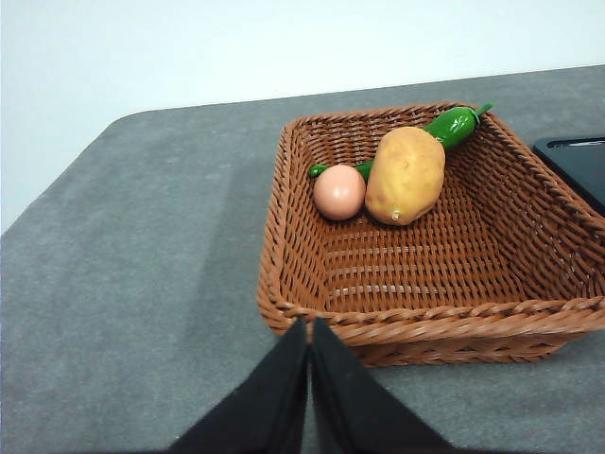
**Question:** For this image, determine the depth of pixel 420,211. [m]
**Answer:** 0.323 m

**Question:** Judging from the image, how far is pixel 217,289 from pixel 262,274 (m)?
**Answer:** 0.100 m

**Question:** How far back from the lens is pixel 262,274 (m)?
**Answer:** 0.233 m

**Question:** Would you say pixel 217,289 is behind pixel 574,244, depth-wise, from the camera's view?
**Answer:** Yes

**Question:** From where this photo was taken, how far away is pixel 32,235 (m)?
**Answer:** 0.409 m

